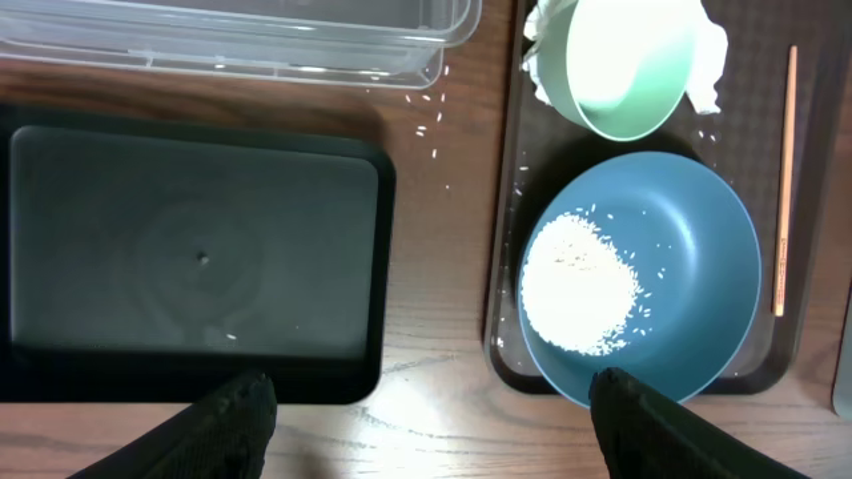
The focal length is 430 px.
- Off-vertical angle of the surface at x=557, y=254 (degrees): 87
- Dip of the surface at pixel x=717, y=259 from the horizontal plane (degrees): 59
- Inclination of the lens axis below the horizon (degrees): 79
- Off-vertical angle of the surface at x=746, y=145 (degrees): 90
